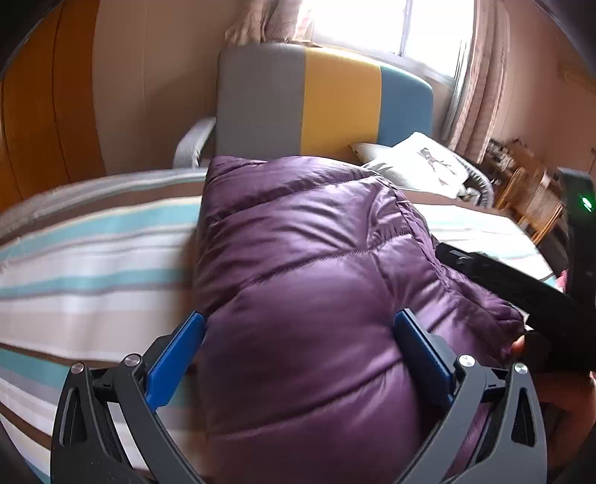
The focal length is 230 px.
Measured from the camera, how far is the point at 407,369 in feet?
0.273

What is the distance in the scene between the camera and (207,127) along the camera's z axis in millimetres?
667

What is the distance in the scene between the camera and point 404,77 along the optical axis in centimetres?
83.0

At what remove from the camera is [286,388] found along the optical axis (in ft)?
0.252

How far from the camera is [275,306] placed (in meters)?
0.097

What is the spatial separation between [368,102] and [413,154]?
0.390 metres

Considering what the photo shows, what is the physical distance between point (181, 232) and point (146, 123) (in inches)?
49.81

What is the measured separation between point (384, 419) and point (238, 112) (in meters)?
1.010

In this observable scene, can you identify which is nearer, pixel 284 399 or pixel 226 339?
pixel 284 399

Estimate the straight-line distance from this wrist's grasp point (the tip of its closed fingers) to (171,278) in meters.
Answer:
0.126

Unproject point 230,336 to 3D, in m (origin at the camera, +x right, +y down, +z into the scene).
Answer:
(-0.030, 0.041, 0.096)

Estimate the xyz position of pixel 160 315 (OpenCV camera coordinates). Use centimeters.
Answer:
(-11.1, 5.6, 15.6)

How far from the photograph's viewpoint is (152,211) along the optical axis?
25.4cm

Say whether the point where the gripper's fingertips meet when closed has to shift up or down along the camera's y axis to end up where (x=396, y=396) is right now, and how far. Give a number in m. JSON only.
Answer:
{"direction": "down", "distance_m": 0.027}

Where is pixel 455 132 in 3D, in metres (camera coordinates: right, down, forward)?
(1.026, -0.737, 1.090)

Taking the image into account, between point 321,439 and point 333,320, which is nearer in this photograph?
point 321,439

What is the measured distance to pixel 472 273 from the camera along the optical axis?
0.390ft

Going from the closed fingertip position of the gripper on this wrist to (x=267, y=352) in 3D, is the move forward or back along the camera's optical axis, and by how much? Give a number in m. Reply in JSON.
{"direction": "back", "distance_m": 0.044}

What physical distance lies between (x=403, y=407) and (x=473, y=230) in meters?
0.417

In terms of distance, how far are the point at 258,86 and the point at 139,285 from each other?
3.003 ft

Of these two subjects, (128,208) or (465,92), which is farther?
(465,92)

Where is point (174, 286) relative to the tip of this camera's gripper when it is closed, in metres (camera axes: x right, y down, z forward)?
(-0.108, 0.001, 0.049)

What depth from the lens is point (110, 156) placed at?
103.4cm

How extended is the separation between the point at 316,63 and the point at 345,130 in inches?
13.54

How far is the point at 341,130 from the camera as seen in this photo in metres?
0.928

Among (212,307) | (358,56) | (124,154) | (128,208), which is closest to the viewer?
(212,307)

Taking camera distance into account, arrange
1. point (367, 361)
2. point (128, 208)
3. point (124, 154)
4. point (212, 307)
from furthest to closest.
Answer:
1. point (124, 154)
2. point (128, 208)
3. point (212, 307)
4. point (367, 361)
